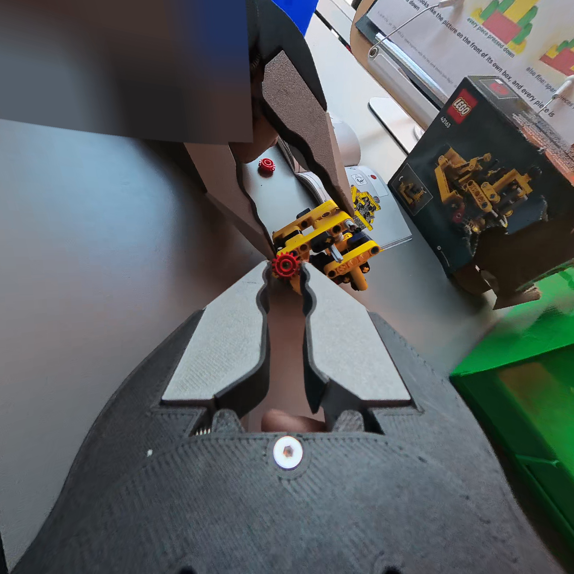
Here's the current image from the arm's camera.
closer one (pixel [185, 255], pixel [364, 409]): Pixel [364, 409]
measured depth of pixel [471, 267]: 285 mm
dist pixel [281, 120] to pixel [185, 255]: 116 mm
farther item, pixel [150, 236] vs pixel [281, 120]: Pixel [150, 236]
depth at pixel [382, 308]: 225 mm
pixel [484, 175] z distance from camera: 217 mm
